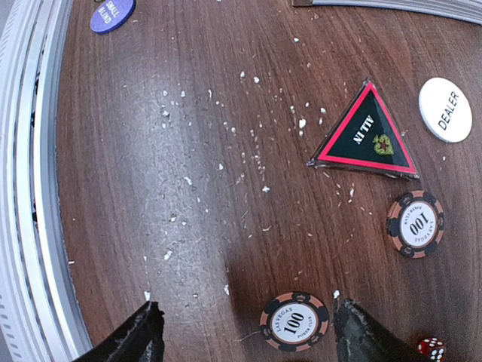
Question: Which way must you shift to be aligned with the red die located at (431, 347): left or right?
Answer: right

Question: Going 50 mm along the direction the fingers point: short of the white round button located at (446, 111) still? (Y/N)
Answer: Y

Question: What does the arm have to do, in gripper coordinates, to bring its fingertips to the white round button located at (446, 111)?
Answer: right by 0.135 m, up by 0.076 m, forward by 0.077 m

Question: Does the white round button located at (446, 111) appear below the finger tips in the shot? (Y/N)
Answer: N

